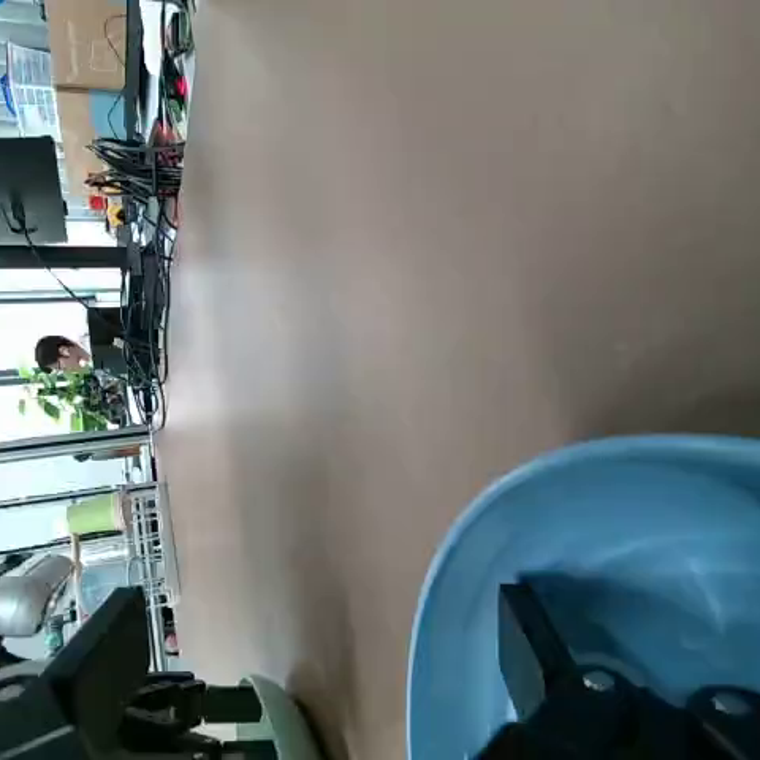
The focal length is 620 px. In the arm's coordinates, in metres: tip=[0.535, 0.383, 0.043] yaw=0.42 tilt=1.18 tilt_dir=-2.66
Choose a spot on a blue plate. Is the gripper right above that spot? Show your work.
Blue plate: pixel (678, 523)
Going straight down, the gripper lands at: (495, 561)
Offset right in the picture ~ 0.062 m
Offset up in the picture ~ 0.036 m
Picture right, in the arm's axes = (cos(yaw), sin(yaw)) = (cos(0.42), sin(0.42)) = (0.913, 0.408)
Picture up, in the arm's axes = (-sin(yaw), cos(yaw)) = (-0.408, 0.913)
Move = offset right * picture right + offset up * picture up = 0.062 * (0.913, 0.408) + 0.036 * (-0.408, 0.913) = (0.042, 0.058) m
New position = tip + move = (0.535, 0.383) + (0.042, 0.058) = (0.577, 0.441) m
Distance to move = sqrt(0.042**2 + 0.058**2) = 0.072 m
Lined up (within 0.02 m)? 0.072 >= 0.02, so no
